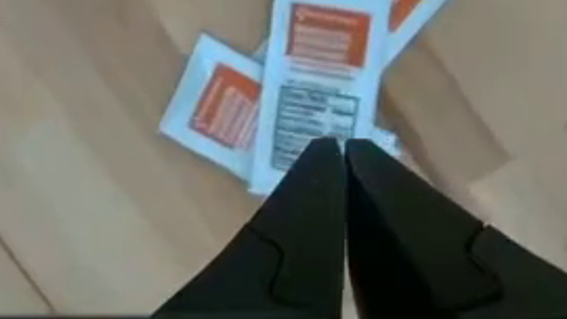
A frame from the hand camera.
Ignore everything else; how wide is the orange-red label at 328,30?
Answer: 2.1 cm
